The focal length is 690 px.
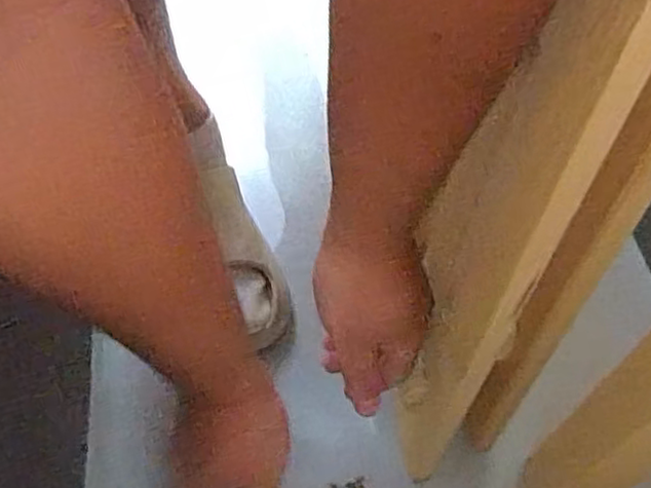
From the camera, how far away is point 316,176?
111.0 cm

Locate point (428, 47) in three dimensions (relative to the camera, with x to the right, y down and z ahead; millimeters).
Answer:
(38, -69, 262)

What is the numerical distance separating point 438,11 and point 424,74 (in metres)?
0.029

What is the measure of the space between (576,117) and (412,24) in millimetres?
67

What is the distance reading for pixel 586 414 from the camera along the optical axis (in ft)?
1.290

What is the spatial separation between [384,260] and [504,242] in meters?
0.060

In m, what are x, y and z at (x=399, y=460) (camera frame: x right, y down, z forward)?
(0.053, 0.153, 0.470)

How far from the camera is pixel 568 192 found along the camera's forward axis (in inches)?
10.55

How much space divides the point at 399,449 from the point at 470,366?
141 millimetres

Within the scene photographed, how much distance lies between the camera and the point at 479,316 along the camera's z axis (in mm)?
343

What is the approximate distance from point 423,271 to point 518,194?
0.373ft

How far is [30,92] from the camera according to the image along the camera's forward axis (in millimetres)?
218

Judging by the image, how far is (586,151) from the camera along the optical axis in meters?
0.255

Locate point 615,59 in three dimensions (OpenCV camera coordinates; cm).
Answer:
(9.2, -5.7, 23.0)

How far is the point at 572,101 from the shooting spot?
254 millimetres

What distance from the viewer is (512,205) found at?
0.301 metres

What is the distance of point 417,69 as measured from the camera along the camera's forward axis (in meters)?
0.272
